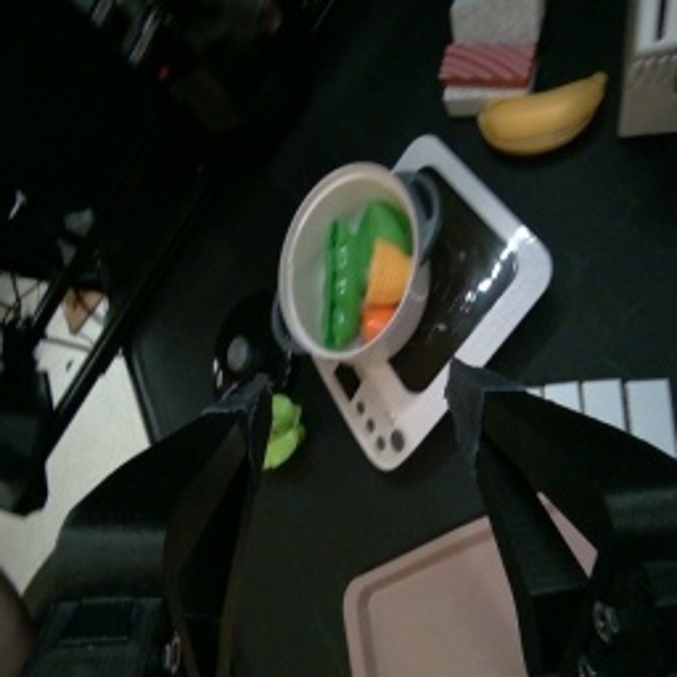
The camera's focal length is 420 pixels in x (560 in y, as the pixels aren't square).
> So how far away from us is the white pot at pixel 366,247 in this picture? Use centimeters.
That's 31.8 centimeters.
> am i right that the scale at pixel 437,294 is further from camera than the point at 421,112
no
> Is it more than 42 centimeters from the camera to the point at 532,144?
no
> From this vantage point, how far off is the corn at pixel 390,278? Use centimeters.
Somewhere near 30.7 centimeters.
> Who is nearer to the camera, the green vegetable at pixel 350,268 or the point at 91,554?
It's the point at 91,554.
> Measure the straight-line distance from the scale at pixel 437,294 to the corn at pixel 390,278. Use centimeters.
Close to 4.7 centimeters.
